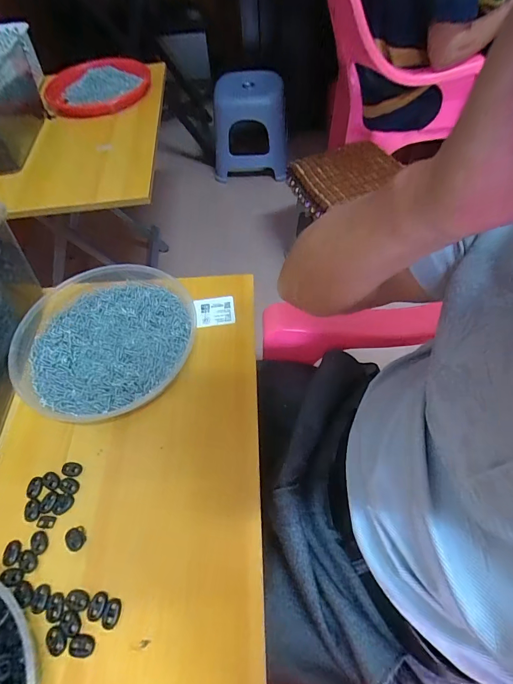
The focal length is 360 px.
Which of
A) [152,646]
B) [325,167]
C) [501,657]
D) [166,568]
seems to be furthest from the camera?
[325,167]

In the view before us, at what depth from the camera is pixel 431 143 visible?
1.138 meters

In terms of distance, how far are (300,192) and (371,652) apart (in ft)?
3.069

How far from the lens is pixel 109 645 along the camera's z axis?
314 millimetres

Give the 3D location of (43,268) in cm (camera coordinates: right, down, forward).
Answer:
(-57.5, -19.8, 97.0)

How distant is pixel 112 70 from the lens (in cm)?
87.2

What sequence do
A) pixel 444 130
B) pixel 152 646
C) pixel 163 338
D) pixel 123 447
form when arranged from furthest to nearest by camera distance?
pixel 444 130
pixel 163 338
pixel 123 447
pixel 152 646

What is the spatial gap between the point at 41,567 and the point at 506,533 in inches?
15.70

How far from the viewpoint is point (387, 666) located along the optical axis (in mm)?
310

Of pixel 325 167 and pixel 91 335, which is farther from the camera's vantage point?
pixel 325 167

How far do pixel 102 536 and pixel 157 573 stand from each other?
6.9 cm

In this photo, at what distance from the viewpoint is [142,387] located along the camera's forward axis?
432 mm

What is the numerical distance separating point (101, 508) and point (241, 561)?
0.516 ft

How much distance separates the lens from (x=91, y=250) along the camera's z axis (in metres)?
1.003

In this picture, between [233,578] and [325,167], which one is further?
[325,167]

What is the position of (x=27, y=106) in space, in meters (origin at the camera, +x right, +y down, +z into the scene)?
(-0.523, -0.538, 0.820)

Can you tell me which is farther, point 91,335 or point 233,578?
point 91,335

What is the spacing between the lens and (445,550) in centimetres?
26.4

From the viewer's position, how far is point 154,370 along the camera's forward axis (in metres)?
0.449

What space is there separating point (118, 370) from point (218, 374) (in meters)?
0.124

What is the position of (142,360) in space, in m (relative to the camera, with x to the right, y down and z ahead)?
(-0.146, 0.024, 0.459)

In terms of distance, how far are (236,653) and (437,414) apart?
0.277 m

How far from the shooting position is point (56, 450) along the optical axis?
1.339 feet
